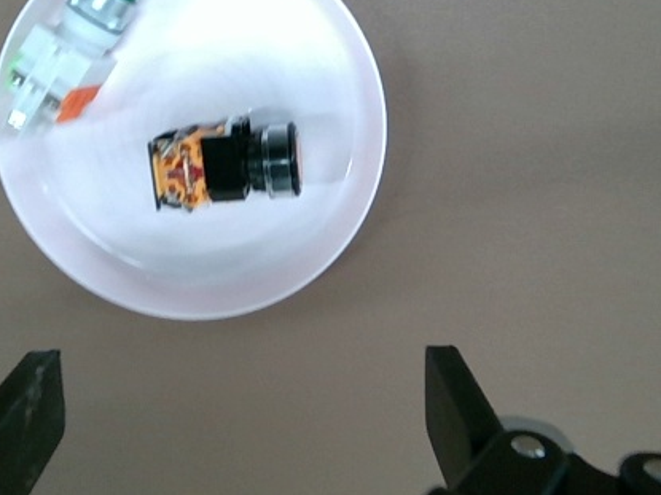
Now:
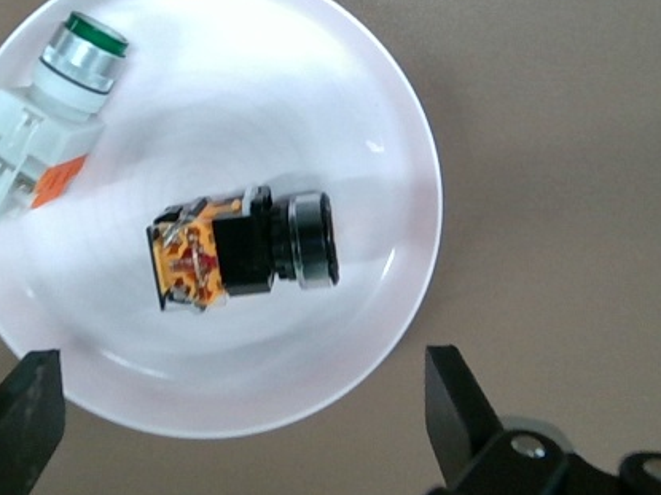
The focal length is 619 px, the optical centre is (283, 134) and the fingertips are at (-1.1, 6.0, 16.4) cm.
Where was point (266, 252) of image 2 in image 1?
[243, 167]
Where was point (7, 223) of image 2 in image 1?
[35, 137]
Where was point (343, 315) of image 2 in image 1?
[303, 227]
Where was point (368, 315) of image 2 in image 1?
[324, 229]
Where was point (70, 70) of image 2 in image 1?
[92, 12]
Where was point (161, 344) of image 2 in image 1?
[156, 243]
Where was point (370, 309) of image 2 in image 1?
[326, 224]
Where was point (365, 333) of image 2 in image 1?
[321, 241]
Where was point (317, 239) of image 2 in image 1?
[283, 158]
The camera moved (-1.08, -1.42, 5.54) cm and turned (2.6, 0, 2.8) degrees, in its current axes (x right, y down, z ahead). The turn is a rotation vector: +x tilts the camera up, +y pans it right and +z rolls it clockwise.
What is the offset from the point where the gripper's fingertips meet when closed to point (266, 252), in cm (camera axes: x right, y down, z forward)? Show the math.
In image 1: (243, 167)
Lens distortion: small
With the camera's turn undone = (243, 167) rotated by (-2.6, 0, -2.8) degrees = (245, 197)
Shift in y = 197 - 252 = -55 px
Pixels from centre = 197 - 134 = 63 px
Depth = (focal length * move down - pixels from centre * move ahead) / shift = (619 * (-1.42) - 63 * 5.54) / (-55) = (-878.98 - 349.02) / (-55) = -1228 / (-55) = 22.3 cm
Right of the camera = (x - centre x) * depth / focal length = (266 - 283) * 22.3 / 619 = -0.6 cm
Down from the camera = (y - centre y) * depth / focal length = (252 - 134) * 22.3 / 619 = 4.3 cm
Offset = (right, down, depth) - fingertips = (-0.6, 4.3, 22.3) - (-1.1, 6.0, 16.4) = (0.5, -1.7, 5.9) cm
Is that point where the fingertips would close? no
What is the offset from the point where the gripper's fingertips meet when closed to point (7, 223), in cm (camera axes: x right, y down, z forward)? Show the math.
In image 1: (35, 137)
Lens distortion: small
With the camera's turn undone = (35, 137) rotated by (-2.6, 0, -2.8) degrees = (36, 177)
Shift in y = 177 - 223 = -46 px
Pixels from centre = 177 - 134 = 43 px
Depth = (focal length * move down - pixels from centre * move ahead) / shift = (619 * (-1.42) - 43 * 5.54) / (-46) = (-878.98 - 238.22) / (-46) = -1117.2 / (-46) = 24.3 cm
Right of the camera ~ -11.0 cm
Down from the camera ~ 3.5 cm
Offset = (right, down, depth) - fingertips = (-11.0, 3.5, 24.3) - (-1.1, 6.0, 16.4) = (-9.9, -2.5, 7.9) cm
Is that point where the fingertips would close? no
